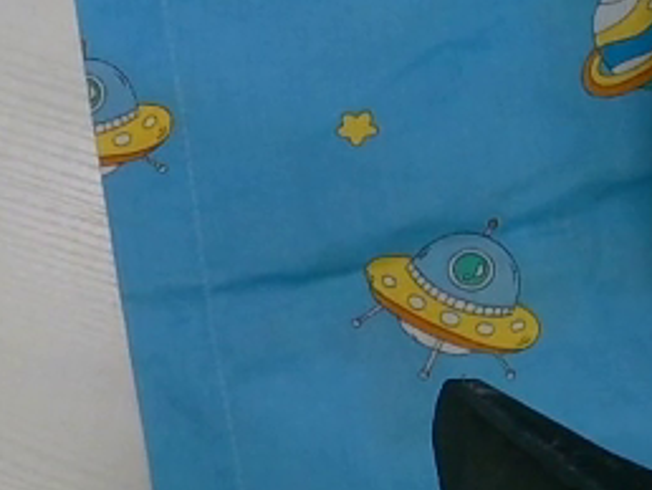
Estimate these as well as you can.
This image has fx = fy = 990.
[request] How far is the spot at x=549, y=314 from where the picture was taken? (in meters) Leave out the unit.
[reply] 0.327
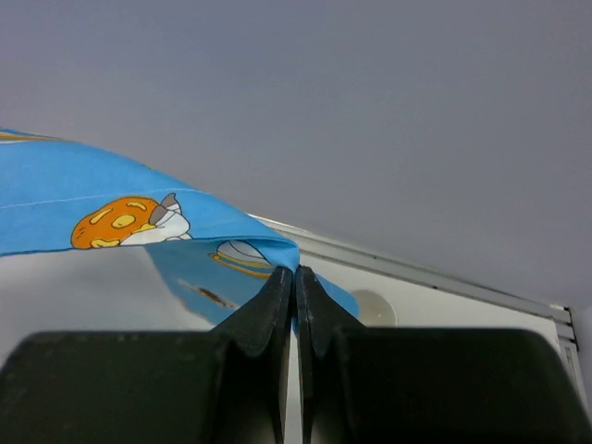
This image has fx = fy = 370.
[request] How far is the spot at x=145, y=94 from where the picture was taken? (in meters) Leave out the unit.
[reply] 0.485
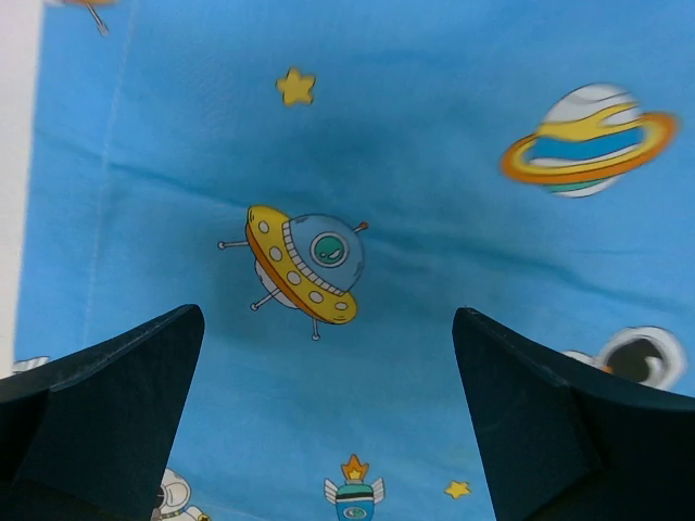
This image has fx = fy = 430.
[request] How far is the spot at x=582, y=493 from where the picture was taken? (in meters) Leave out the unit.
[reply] 0.071
